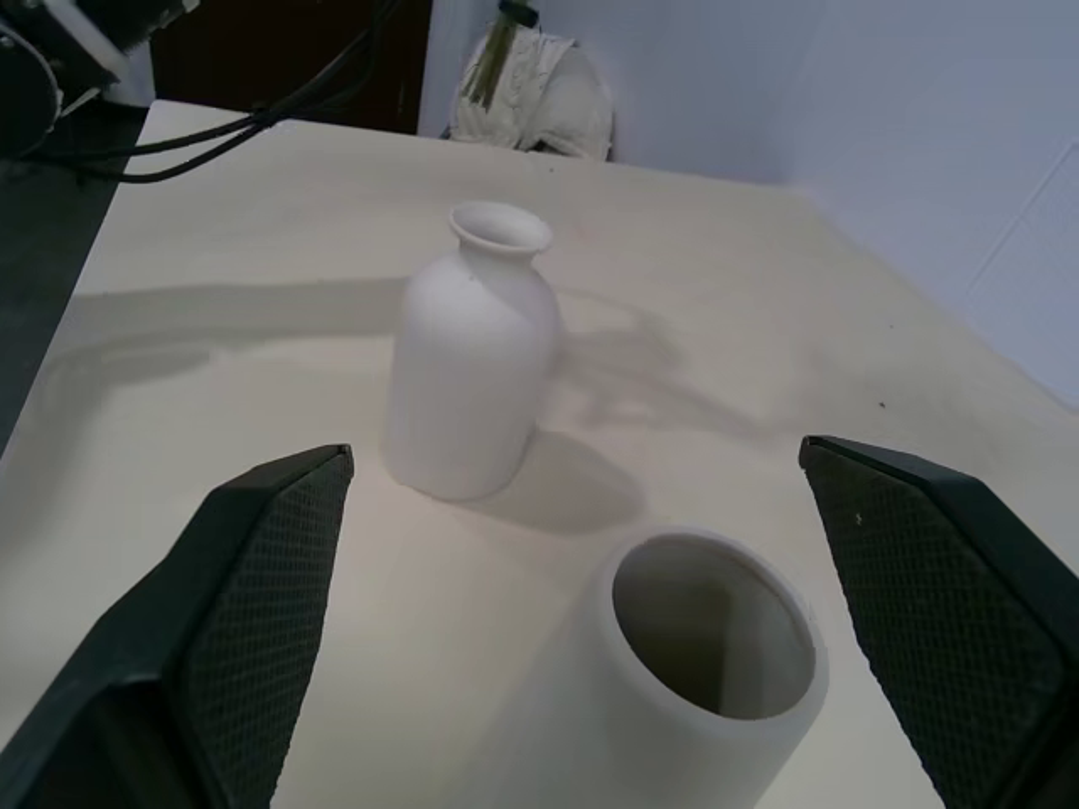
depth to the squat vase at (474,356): 28.5 cm
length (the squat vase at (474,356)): 14.4 cm
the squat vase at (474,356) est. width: 7.0 cm
